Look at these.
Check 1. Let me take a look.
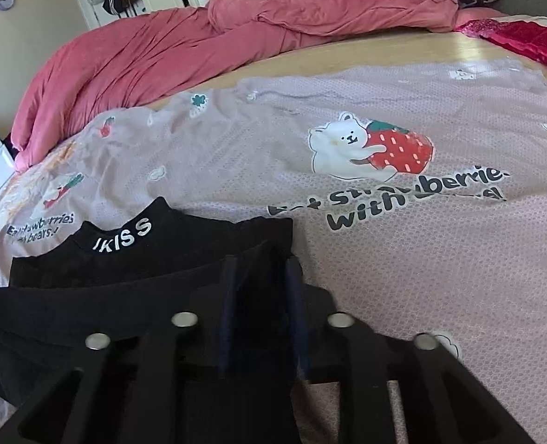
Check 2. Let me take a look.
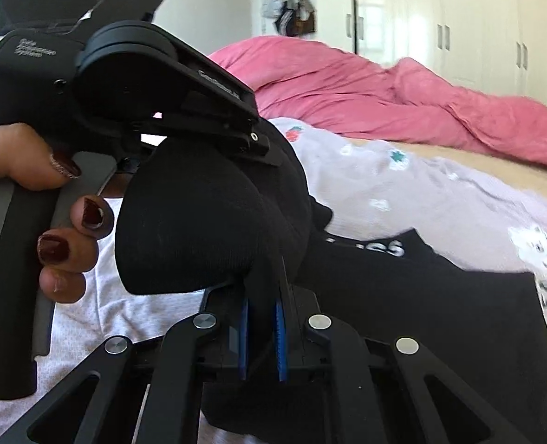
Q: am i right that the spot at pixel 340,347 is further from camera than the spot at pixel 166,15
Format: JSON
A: {"value": false}
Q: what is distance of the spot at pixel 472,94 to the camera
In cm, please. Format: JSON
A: {"value_cm": 79.9}
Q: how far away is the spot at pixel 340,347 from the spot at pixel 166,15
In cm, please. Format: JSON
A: {"value_cm": 259.1}
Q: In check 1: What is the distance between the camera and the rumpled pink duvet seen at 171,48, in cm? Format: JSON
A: {"value_cm": 83.5}
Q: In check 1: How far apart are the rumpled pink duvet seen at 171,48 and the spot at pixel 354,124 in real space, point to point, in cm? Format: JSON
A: {"value_cm": 83.9}
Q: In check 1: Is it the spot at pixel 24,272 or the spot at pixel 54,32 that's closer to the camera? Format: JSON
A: {"value": "spot at pixel 24,272"}
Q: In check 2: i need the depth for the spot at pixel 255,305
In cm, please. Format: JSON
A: {"value_cm": 9.9}
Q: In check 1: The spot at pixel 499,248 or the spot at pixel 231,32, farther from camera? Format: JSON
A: {"value": "spot at pixel 231,32"}
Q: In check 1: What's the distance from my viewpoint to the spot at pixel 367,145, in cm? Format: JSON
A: {"value_cm": 31.4}
